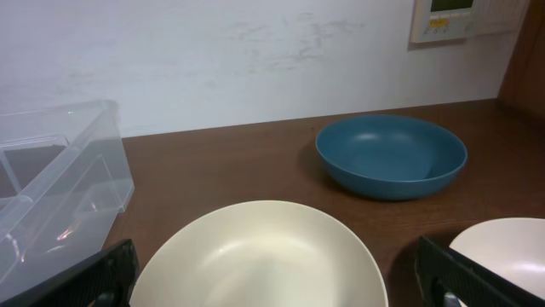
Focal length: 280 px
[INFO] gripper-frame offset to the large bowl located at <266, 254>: left by 1 centimetre / down by 15 centimetres / forward by 15 centimetres
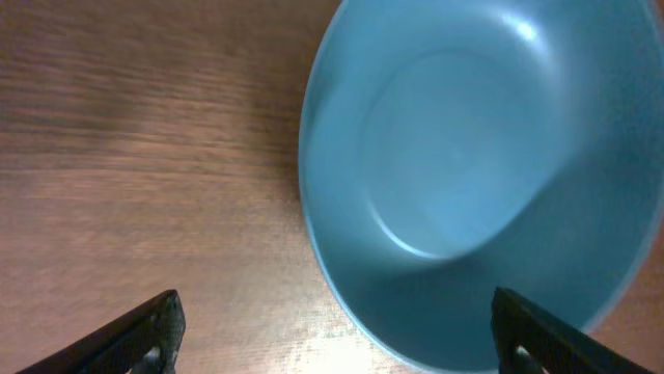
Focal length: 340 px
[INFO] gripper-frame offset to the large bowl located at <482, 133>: right by 9 centimetres / up by 2 centimetres / forward by 13 centimetres
